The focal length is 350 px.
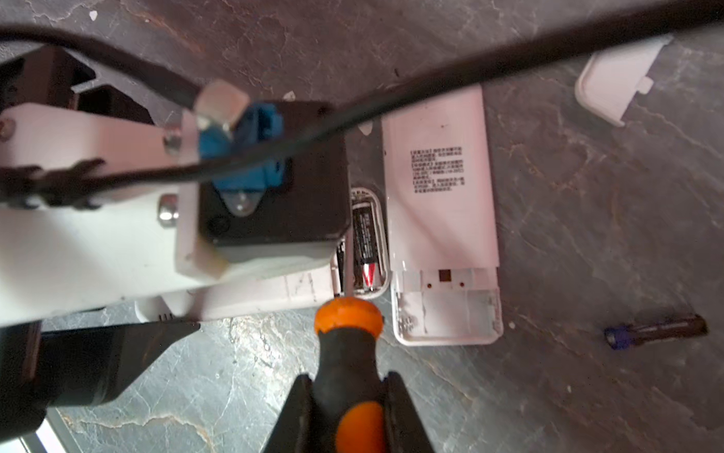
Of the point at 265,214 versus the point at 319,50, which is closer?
the point at 265,214

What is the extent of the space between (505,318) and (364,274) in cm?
7.7

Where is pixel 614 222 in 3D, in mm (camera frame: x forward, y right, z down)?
(192, 131, -3)

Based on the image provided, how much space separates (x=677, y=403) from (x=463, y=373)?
0.102m

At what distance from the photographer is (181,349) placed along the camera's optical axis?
0.645 ft

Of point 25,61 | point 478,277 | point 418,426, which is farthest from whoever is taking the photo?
point 478,277

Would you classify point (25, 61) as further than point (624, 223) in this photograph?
No

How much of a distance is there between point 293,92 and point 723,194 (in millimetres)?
234

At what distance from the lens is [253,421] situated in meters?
0.193

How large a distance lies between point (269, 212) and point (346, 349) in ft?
0.129

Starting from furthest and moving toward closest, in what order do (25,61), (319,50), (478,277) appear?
1. (319,50)
2. (478,277)
3. (25,61)

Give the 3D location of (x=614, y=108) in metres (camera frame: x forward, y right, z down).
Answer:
(0.192, 0.135, -0.060)

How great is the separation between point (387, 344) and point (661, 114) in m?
0.187

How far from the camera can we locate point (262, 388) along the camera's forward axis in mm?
194

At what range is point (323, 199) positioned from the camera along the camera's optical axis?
7.3 cm

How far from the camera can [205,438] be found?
7.63 inches

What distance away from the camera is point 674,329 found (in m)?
0.180

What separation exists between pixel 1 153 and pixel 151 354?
79 millimetres

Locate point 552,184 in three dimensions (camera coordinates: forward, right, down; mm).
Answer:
(194, 101, -22)

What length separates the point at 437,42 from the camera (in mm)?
199

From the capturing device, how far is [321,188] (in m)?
0.074

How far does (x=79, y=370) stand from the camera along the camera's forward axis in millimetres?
107

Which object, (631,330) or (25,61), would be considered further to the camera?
(631,330)
